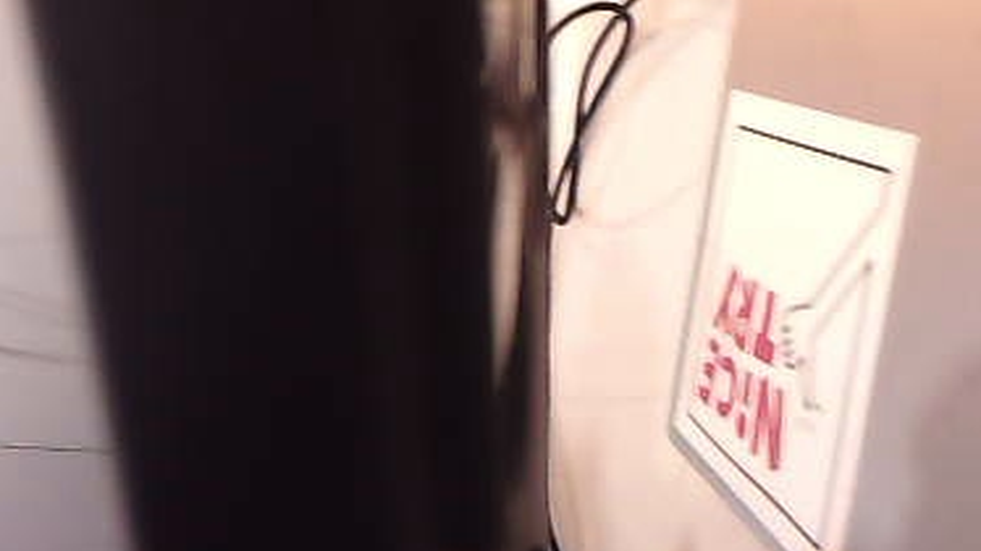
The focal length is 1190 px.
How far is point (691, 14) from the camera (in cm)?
40.5
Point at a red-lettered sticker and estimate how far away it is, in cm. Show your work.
Position in the image: (785, 331)
Opposite edges: (747, 517), (825, 112)
Span in the image = sqrt((825 - 747)**2 + (517 - 112)**2) = 412 px
Real span ~ 9.2 cm
Distance from the camera = focal length * real span / span in the image = 1190 * 9.2 / 412 = 26.6 cm
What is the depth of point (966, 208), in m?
0.204
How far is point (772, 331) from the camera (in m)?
0.268
